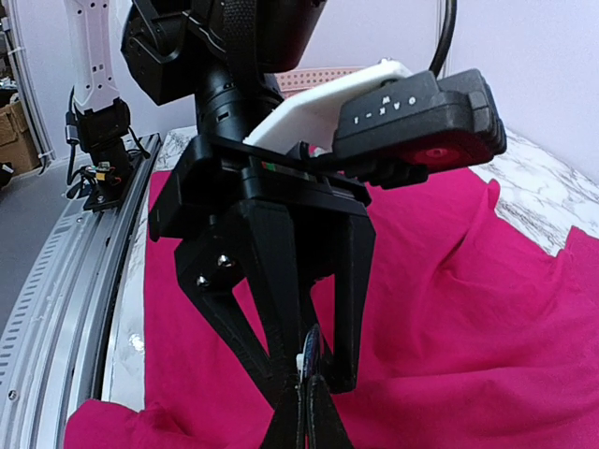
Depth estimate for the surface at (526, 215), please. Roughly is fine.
33 cm

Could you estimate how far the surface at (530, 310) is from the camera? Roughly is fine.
21 cm

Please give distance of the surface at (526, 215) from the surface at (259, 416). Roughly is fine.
36 cm

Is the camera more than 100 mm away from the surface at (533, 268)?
yes

